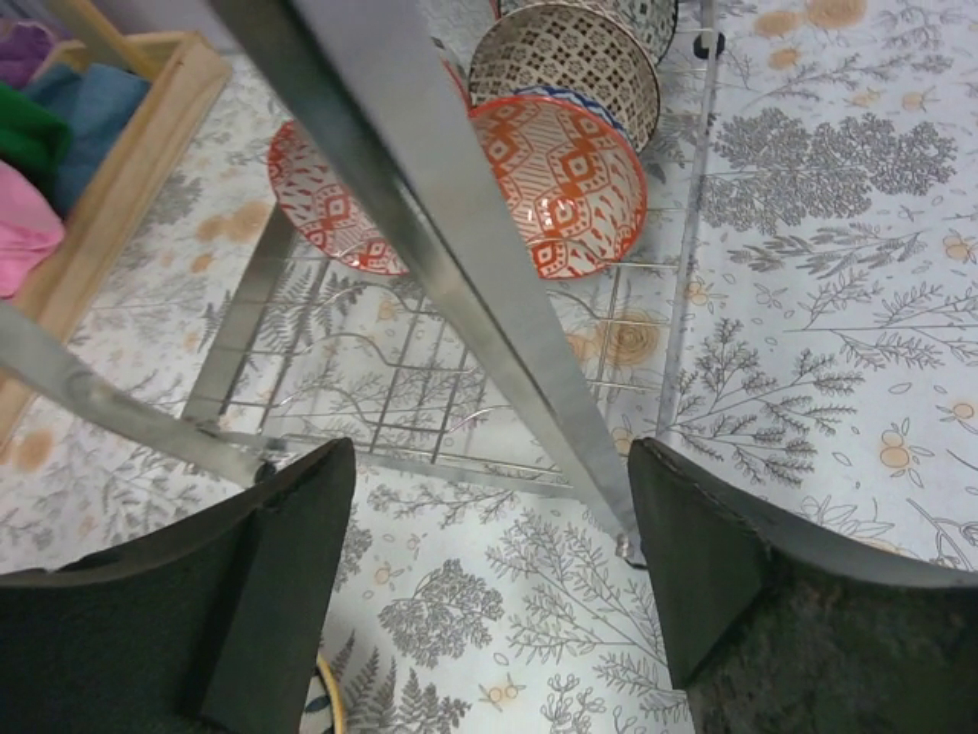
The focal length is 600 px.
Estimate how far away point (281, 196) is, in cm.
38.8
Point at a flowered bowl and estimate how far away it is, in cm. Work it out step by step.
Position in the image: (569, 175)
Edges: (536, 97), (607, 263)
Apparent size = √((607 - 536)² + (263 - 97)²) = 181 px
True size ≈ 10.1 cm
Distance = focal length × true size / apparent size = 600 × 10.1 / 181 = 33.5 cm
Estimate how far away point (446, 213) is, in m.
0.080
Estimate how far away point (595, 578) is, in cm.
32.5
